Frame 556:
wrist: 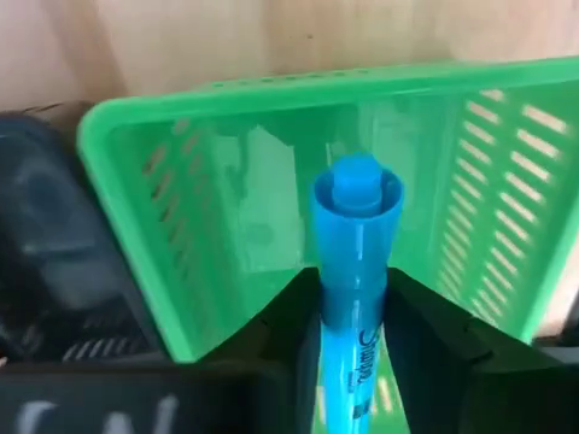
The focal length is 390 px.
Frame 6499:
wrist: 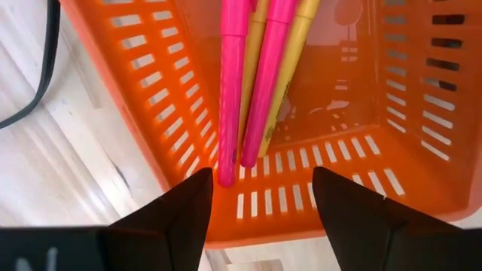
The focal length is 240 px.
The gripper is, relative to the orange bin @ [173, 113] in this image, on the right.
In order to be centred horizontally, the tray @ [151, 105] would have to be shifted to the right.
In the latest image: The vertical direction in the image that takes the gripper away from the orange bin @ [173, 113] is down.
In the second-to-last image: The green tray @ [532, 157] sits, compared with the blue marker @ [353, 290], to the right in the photo.
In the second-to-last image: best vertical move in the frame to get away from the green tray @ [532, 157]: down
